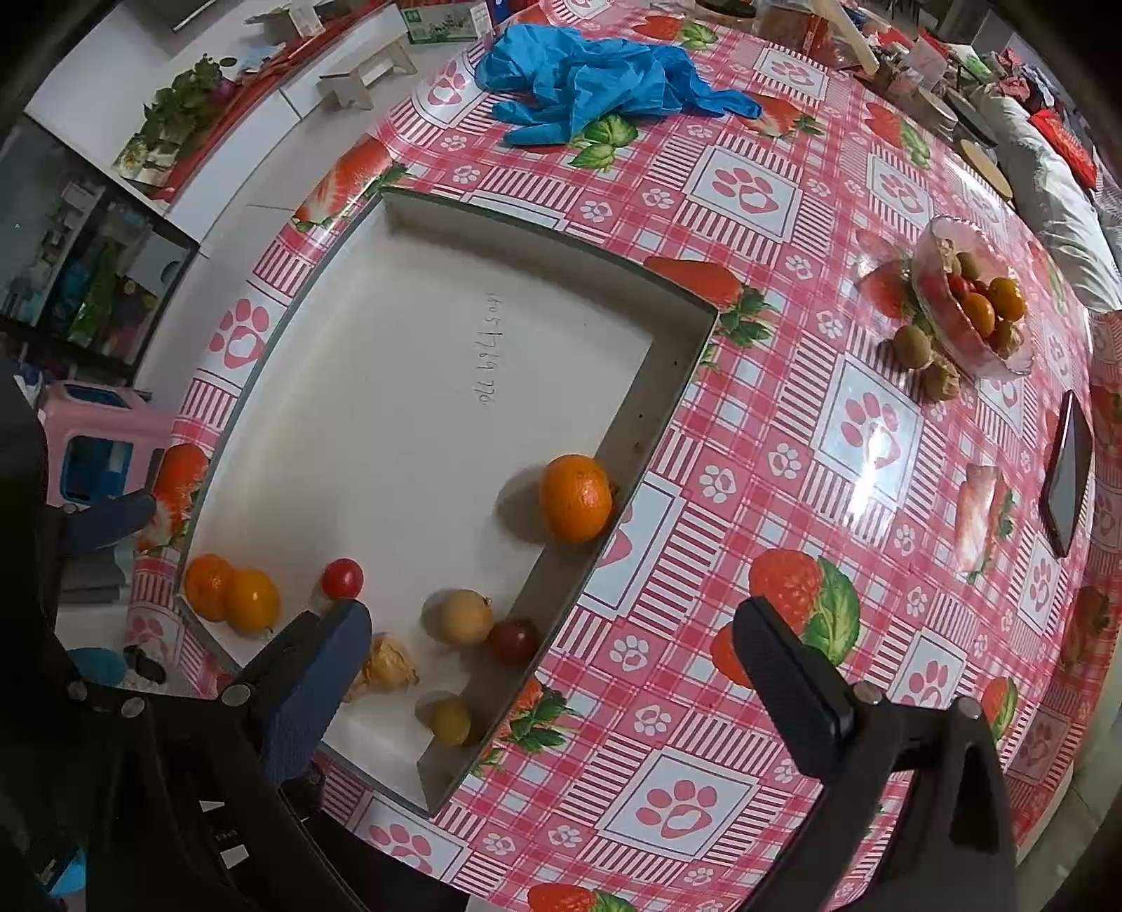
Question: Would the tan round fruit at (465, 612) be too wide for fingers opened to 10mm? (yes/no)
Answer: yes

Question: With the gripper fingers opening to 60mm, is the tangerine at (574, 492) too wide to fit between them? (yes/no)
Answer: no

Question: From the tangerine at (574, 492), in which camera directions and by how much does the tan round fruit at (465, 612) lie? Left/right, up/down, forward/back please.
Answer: left: 48mm, then down: 55mm, then forward: 9mm

